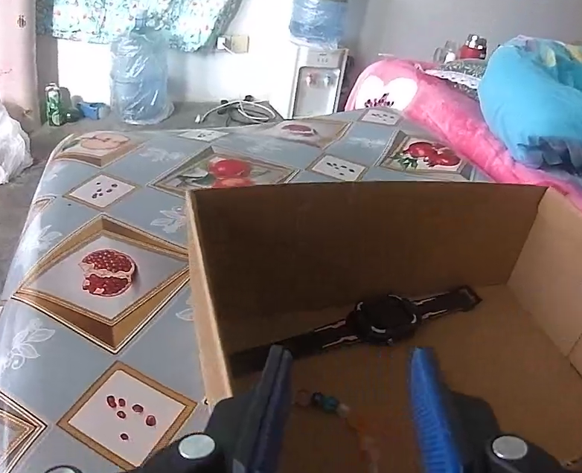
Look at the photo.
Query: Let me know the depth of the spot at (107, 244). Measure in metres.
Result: ~0.405 m
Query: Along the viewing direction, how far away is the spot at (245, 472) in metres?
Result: ~0.073 m
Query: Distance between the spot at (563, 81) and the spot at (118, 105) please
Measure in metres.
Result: ~1.775 m
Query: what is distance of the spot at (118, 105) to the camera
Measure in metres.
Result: ~1.884 m
